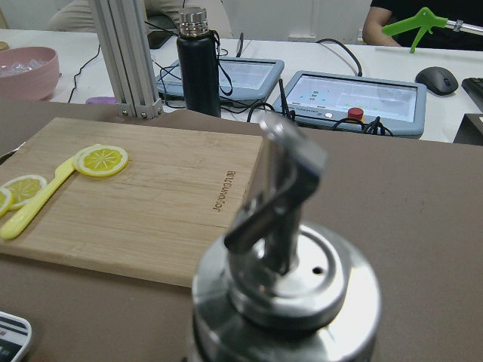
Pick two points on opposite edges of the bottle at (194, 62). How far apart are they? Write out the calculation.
Actual span: about 6.8 cm
Endpoints: (179, 64), (216, 60)
Span in the image = sqrt((216 - 179)^2 + (64 - 60)^2) = 37 px
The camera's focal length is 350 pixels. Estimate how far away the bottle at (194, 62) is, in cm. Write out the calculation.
Depth = focal length * actual span / span in the image = 350 * 6.8 / 37 = 64.3 cm
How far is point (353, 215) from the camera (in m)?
0.382
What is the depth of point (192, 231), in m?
0.350
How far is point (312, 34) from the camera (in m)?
2.237
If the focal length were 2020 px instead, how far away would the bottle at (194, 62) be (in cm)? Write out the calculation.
Depth = focal length * actual span / span in the image = 2020 * 6.8 / 37 = 371.2 cm
